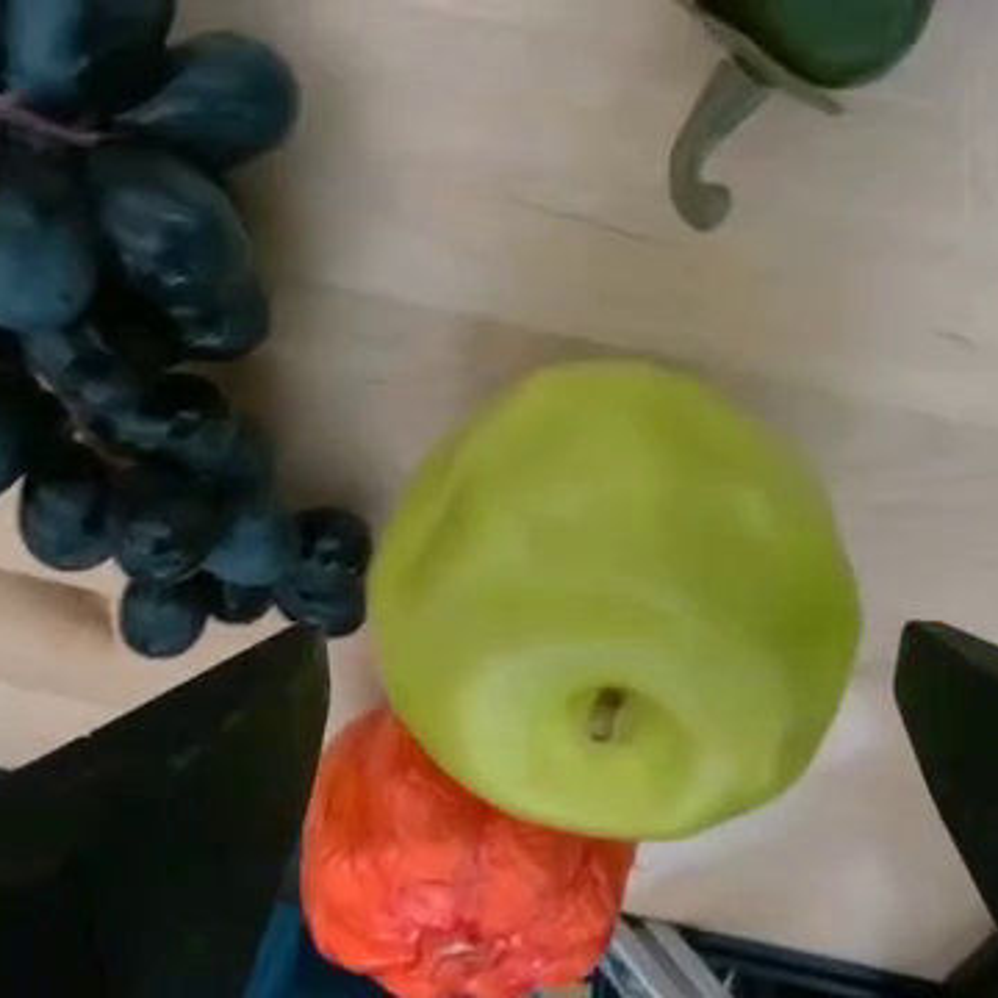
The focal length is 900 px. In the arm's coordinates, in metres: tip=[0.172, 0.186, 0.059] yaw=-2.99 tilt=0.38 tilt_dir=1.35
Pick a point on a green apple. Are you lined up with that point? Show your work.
Green apple: at (611, 594)
Going straight down, the gripper lands at: (614, 620)
Gap right in the picture ≈ -0.002 m
Gap up in the picture ≈ 0.002 m
Picture right, in the arm's axes = (cos(yaw), sin(yaw)) = (cos(-2.99), sin(-2.99)) = (-0.989, -0.151)
Picture up, in the arm's axes = (-sin(yaw), cos(yaw)) = (0.151, -0.989)
Move = gap right * picture right + gap up * picture up = -0.002 * (-0.989, -0.151) + 0.002 * (0.151, -0.989) = (0.002, -0.002) m
Goal = tip + move = (0.172, 0.186) + (0.002, -0.002) = (0.174, 0.184) m
Length of the move = sqrt(0.002^2 + (-0.002)^2) = 0.003 m
Lined up (within 0.02 m)? 0.003 < 0.02, so yes
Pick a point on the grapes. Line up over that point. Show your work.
Grapes: at (54, 253)
Going straight down, the gripper lands at: (614, 620)
Gap right in the picture ≈ -0.075 m
Gap up in the picture ≈ 0.036 m
Picture right, in the arm's axes = (cos(yaw), sin(yaw)) = (cos(-2.99), sin(-2.99)) = (-0.989, -0.151)
Picture up, in the arm's axes = (-sin(yaw), cos(yaw)) = (0.151, -0.989)
Move = gap right * picture right + gap up * picture up = -0.075 * (-0.989, -0.151) + 0.036 * (0.151, -0.989) = (0.080, -0.024) m
Goal = tip + move = (0.172, 0.186) + (0.080, -0.024) = (0.252, 0.162) m
Length of the move = sqrt(0.080^2 + (-0.024)^2) = 0.084 m
Already lined up (within 0.02 m)? 0.084 >= 0.02, so no
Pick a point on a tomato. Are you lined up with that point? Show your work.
Tomato: at (469, 874)
Going straight down, the gripper lands at: (614, 620)
Gap right in the picture ≈ -0.024 m
Gap up in the picture ≈ -0.088 m
Picture right, in the arm's axes = (cos(yaw), sin(yaw)) = (cos(-2.99), sin(-2.99)) = (-0.989, -0.151)
Picture up, in the arm's axes = (-sin(yaw), cos(yaw)) = (0.151, -0.989)
Move = gap right * picture right + gap up * picture up = -0.024 * (-0.989, -0.151) + (-0.088) * (0.151, -0.989) = (0.010, 0.091) m
Goal = tip + move = (0.172, 0.186) + (0.010, 0.091) = (0.182, 0.277) m
Length of the move = sqrt(0.010^2 + 0.091^2) = 0.092 m
Lined up (within 0.02 m)? 0.092 >= 0.02, so no
